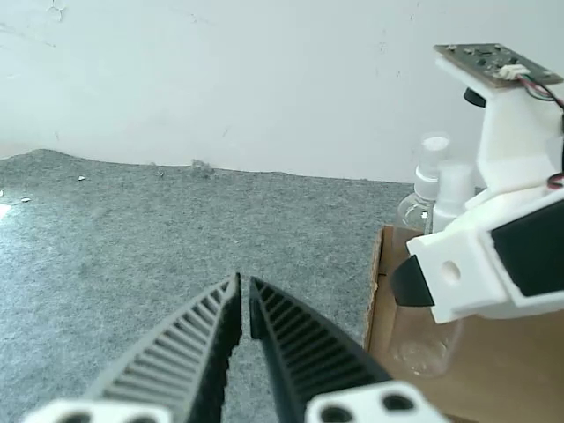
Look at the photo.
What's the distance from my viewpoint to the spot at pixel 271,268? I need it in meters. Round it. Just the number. 0.43
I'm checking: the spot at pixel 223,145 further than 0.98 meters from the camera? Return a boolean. false
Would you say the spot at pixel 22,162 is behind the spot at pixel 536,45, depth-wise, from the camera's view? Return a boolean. true
